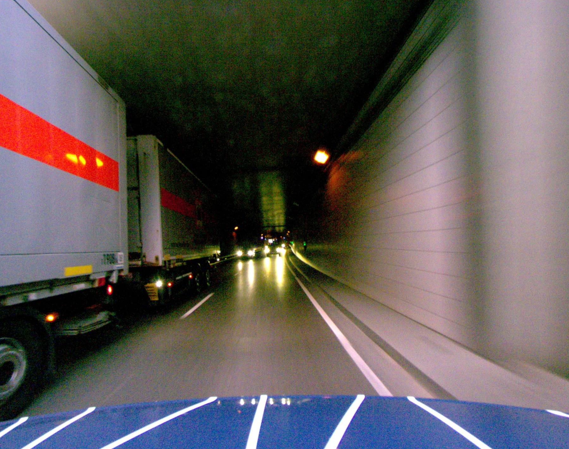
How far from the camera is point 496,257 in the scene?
3066 millimetres

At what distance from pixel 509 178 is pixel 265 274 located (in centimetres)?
1385

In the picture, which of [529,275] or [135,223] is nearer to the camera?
[529,275]

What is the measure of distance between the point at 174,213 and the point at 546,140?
662 cm

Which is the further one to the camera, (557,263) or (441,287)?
(441,287)

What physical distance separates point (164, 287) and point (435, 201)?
5.66 m

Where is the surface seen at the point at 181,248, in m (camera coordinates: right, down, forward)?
(-2.74, 0.64, 7.36)

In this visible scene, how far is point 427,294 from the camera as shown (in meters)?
4.43

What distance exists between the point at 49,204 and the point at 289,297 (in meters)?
6.86

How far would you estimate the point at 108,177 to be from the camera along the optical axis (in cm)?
405

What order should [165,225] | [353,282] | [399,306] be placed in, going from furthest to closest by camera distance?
1. [353,282]
2. [165,225]
3. [399,306]

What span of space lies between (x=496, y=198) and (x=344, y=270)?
21.2 ft

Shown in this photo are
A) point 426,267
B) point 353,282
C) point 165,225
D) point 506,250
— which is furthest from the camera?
point 353,282

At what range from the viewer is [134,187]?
19.4 feet

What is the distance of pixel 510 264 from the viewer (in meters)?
2.92

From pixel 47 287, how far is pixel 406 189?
200 inches

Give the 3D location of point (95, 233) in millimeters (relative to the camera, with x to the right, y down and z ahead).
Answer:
(-2518, 128, 3644)

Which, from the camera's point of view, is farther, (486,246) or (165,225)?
(165,225)

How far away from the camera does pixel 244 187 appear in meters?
15.0

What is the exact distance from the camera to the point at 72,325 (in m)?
3.72

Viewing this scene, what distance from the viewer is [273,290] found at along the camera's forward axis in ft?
33.4

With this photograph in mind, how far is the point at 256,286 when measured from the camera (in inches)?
449

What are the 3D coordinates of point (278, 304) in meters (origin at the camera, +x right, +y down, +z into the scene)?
(-0.19, 2.25, 7.88)
